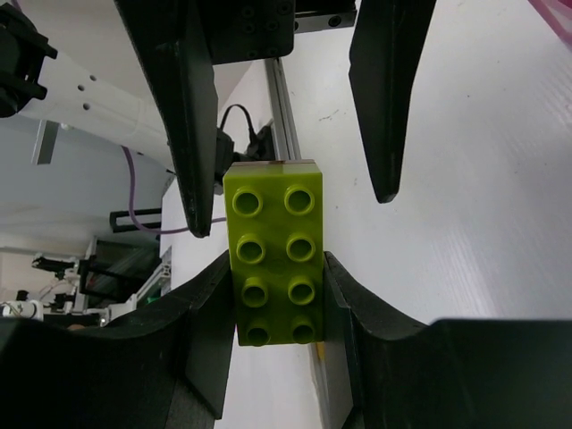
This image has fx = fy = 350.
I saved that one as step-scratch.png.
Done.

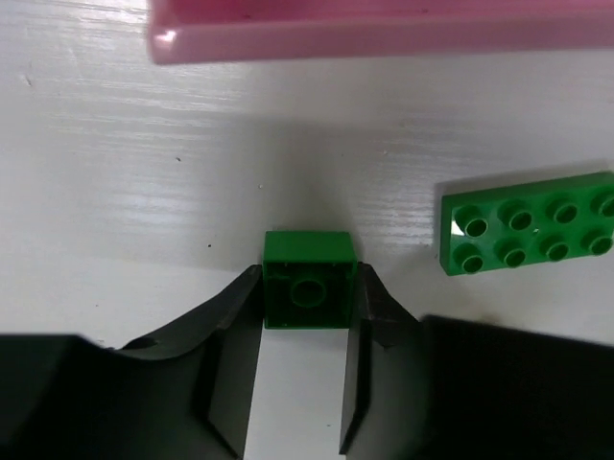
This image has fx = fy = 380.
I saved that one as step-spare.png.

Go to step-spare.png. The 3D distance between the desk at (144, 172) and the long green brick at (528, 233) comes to 0.5 feet.
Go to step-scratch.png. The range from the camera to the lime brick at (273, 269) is 0.4 feet.
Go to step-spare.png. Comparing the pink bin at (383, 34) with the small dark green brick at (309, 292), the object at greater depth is the small dark green brick.
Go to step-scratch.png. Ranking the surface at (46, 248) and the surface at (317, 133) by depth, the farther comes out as the surface at (46, 248).
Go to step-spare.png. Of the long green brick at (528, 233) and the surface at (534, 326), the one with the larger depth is the surface at (534, 326).
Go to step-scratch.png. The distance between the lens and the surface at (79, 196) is 8.4 feet.
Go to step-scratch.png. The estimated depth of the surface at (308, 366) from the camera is 1.4 feet.
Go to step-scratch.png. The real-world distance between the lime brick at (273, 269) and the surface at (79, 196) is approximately 9.5 feet.
